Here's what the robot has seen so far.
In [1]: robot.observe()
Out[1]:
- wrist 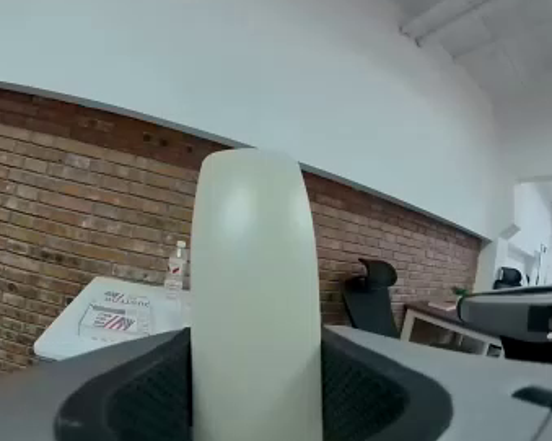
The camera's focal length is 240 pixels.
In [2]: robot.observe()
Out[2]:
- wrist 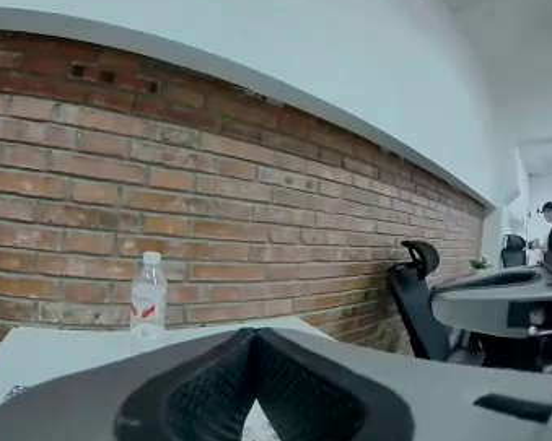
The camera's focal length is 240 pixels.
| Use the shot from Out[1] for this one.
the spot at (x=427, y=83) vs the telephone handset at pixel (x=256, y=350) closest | The telephone handset at pixel (x=256, y=350). |
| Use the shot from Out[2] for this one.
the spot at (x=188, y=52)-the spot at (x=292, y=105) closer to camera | The spot at (x=188, y=52). |
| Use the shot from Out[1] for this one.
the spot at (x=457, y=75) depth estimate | 192.5 cm. |
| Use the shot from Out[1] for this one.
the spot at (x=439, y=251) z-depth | 192.6 cm. |
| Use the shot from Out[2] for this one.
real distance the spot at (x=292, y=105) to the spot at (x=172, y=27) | 41.1 cm. |
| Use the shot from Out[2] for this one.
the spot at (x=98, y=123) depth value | 46.9 cm. |
